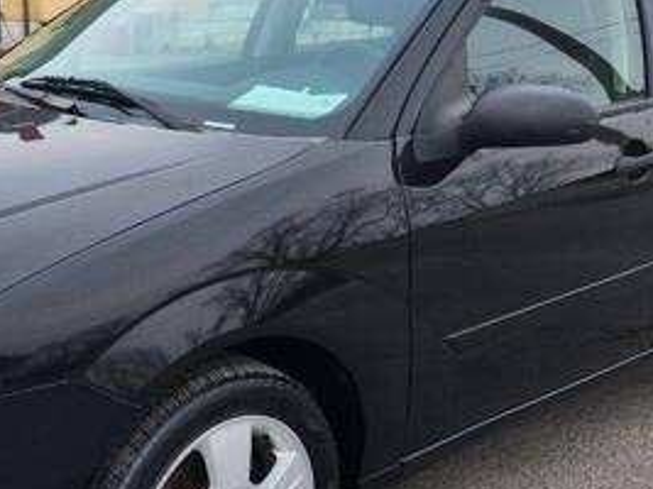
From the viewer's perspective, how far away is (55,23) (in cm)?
347

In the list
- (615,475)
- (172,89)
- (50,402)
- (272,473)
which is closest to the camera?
(50,402)

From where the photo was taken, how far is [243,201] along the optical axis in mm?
2057

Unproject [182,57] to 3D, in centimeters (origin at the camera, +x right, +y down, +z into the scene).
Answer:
(-40, -52, 288)

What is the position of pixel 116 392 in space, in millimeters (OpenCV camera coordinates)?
(-371, 263, 1830)

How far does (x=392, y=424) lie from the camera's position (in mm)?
2436

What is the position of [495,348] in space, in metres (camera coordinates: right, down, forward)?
(0.40, 0.25, 2.65)

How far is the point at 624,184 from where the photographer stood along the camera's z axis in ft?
9.60

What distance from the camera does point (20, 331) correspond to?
1.72 meters

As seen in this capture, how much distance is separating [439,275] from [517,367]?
0.46m

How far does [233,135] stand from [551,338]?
103 centimetres

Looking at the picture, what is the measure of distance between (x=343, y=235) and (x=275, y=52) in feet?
2.41

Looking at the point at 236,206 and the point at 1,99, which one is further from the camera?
the point at 1,99

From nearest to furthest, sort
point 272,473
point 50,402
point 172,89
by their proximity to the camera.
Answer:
point 50,402
point 272,473
point 172,89

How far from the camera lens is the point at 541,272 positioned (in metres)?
2.72

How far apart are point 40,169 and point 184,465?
677mm

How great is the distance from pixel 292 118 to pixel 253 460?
0.77 m

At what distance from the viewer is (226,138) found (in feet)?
7.56

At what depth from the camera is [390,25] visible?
101 inches

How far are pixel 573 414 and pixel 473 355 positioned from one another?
122 cm

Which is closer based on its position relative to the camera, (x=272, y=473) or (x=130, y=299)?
(x=130, y=299)

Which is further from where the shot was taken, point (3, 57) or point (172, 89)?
point (3, 57)

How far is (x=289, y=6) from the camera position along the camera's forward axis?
2873mm
